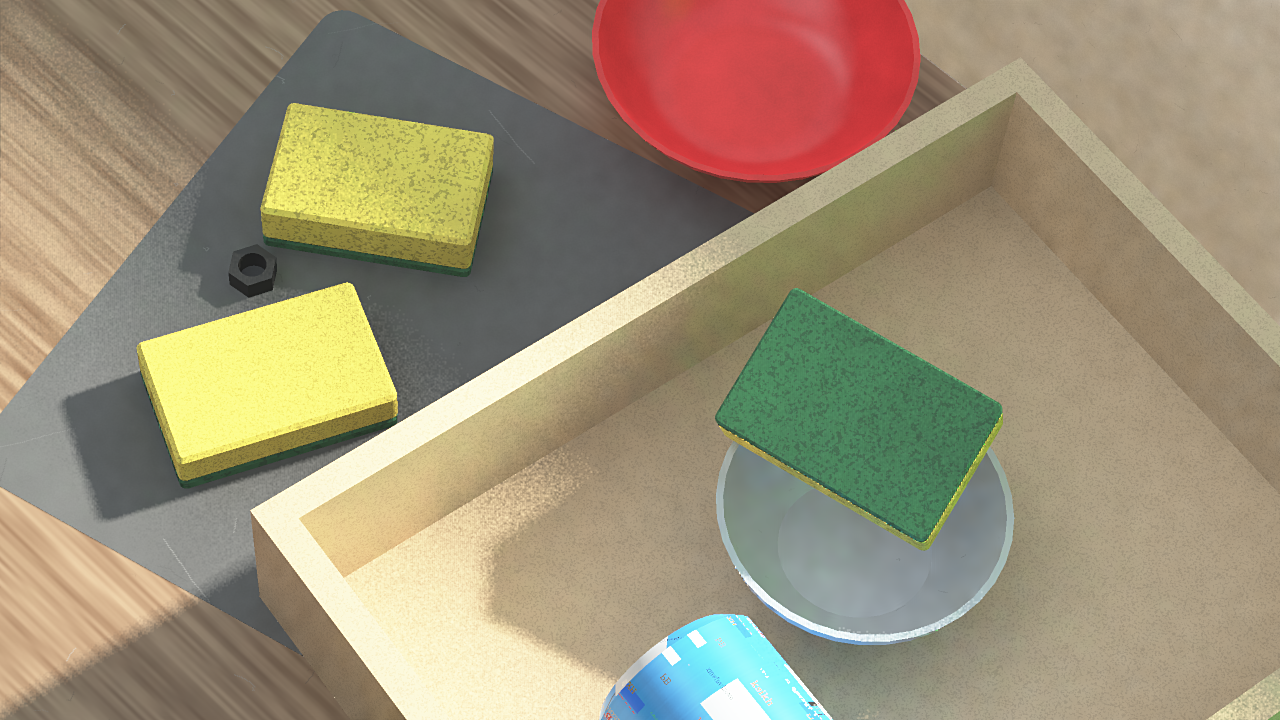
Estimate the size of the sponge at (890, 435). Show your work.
Physical size ≈ 10.1 cm
Endpoints: (752, 355), (968, 481)
Size in the image = √((968 − 752)² + (481 − 355)²) = 250 px
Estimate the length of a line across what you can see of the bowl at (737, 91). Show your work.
Physical size ≈ 13.9 cm
Endpoints: (605, 91), (913, 91)
Size in the image = 913 − 605 = 308 px
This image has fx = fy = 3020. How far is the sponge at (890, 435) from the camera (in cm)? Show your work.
Distance = focal length × physical size ÷ size in the image = 3020 × 10.1 ÷ 250 = 122.0 cm
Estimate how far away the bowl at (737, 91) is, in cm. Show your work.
Distance = focal length × physical size ÷ size in the image = 3020 × 13.9 ÷ 308 = 136.3 cm
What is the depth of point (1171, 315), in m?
1.308
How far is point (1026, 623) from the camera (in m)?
1.268
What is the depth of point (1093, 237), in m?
1.330
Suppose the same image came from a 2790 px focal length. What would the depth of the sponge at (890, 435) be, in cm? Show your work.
Distance = focal length × physical size ÷ size in the image = 2790 × 10.1 ÷ 250 = 112.7 cm
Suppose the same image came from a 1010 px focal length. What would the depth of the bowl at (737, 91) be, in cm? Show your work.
Distance = focal length × physical size ÷ size in the image = 1010 × 13.9 ÷ 308 = 45.6 cm
